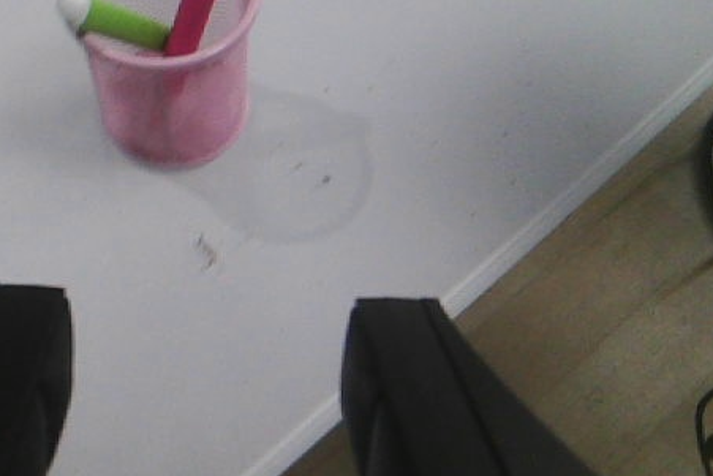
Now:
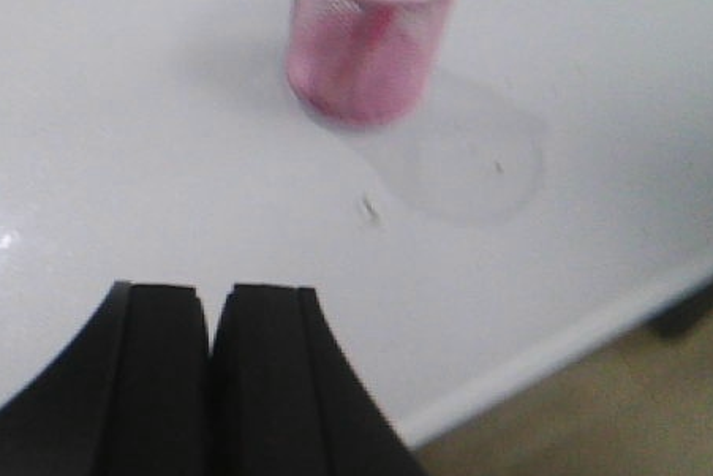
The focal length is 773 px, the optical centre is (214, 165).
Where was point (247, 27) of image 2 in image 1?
[60, 77]
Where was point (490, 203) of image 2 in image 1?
[324, 217]
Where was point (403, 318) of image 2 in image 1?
[256, 356]
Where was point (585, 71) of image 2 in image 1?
[396, 60]
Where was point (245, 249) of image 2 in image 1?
[92, 319]
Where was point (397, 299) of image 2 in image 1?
[248, 338]
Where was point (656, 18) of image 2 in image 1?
out of view
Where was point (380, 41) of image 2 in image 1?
[178, 92]
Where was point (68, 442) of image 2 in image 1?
on the gripper
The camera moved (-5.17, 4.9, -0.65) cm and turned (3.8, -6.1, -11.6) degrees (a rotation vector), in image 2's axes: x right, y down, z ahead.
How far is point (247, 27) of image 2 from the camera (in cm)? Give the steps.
In image 1: (60, 77)
Lens distortion: small
Without the rotation = (60, 77) rotated by (-3.8, 6.1, 11.6) degrees = (159, 109)
Shift in x = 159 − 247 = -88 px
Pixels from centre = 159 − 214 = -55 px
Depth = (focal length × move right − pixels from centre × move ahead) / shift = (773 × (-5.17) − (-55) × (-0.65)) / (-88) = (-3996.41 − 35.75) / (-88) = -4032.16 / (-88) = 45.8 cm
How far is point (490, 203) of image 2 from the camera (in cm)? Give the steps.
In image 1: (324, 217)
Lens distortion: small
Without the rotation = (324, 217) rotated by (-3.8, 6.1, 11.6) degrees = (392, 300)
Shift in x = 392 − 490 = -98 px
Pixels from centre = 392 − 214 = 178 px
Depth = (focal length × move right − pixels from centre × move ahead) / shift = (773 × (-5.17) − 178 × (-0.65)) / (-98) = (-3996.41 − (-115.7)) / (-98) = -3880.71 / (-98) = 39.6 cm
